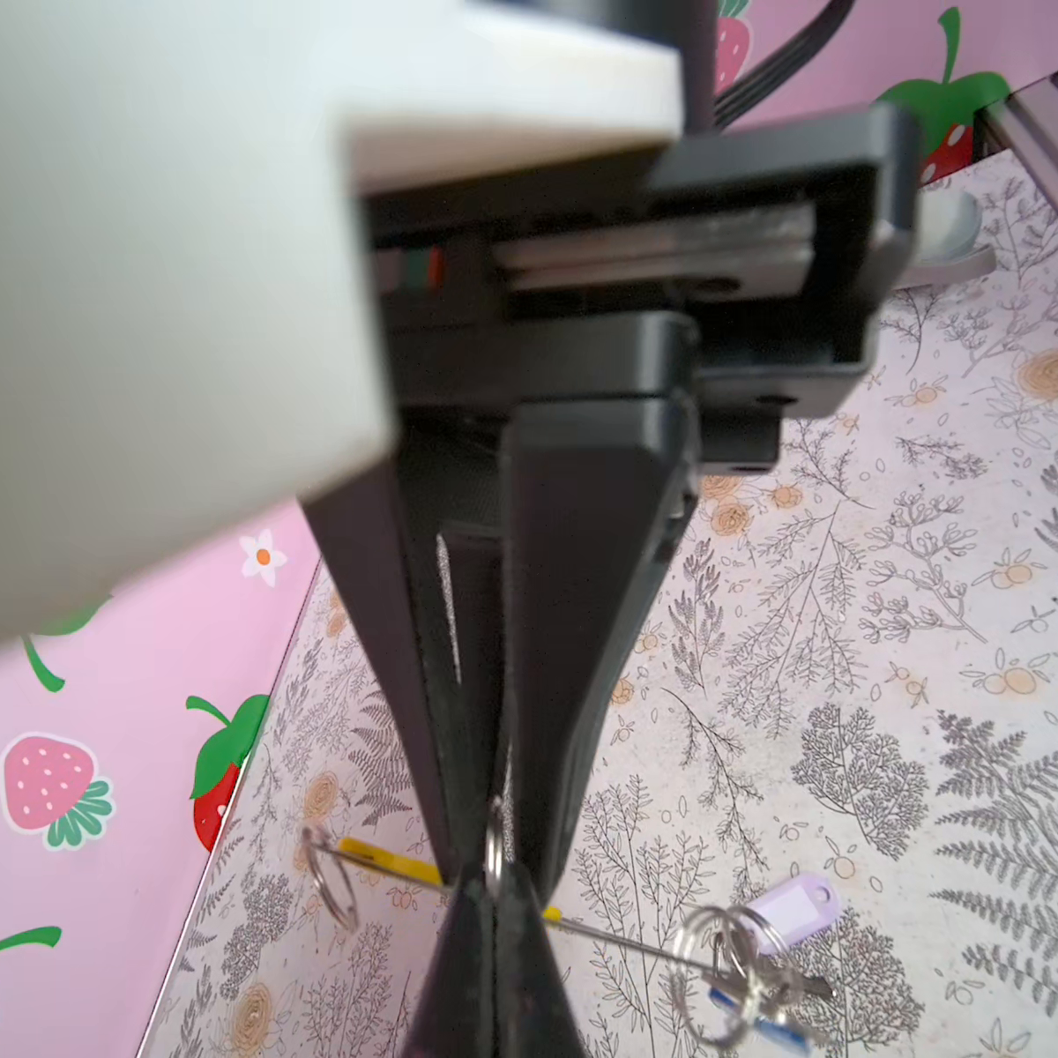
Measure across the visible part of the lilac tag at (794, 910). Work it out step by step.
Actual size ≈ 3.5 cm
Opposite edges: (770, 924), (833, 889)
Apparent size = √((833 - 770)² + (924 - 889)²) = 72 px
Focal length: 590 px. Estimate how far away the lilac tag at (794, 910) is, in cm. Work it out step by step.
Depth = focal length · actual size / apparent size = 590 · 3.5 / 72 = 28.7 cm
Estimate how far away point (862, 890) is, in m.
0.282
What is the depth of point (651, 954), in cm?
31.3
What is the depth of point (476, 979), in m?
0.071
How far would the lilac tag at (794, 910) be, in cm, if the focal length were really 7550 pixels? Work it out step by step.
Depth = focal length · actual size / apparent size = 7550 · 3.5 / 72 = 367.0 cm
